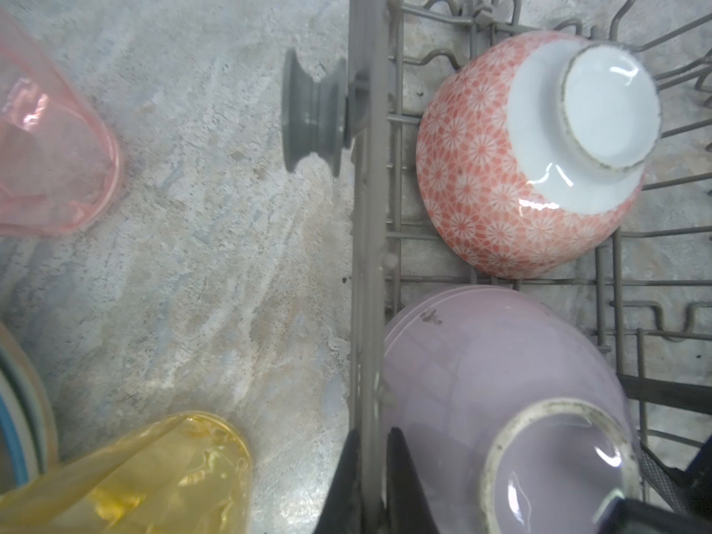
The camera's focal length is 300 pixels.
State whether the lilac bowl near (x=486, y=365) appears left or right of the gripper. Right.
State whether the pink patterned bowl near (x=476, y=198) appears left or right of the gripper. Right.
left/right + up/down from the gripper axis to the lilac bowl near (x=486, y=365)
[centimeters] Right by 3.7 centimeters / up by 2.1 centimeters.
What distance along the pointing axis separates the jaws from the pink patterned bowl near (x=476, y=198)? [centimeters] 6.7 centimeters.
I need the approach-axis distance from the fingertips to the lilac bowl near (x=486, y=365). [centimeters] 1.1 centimeters.
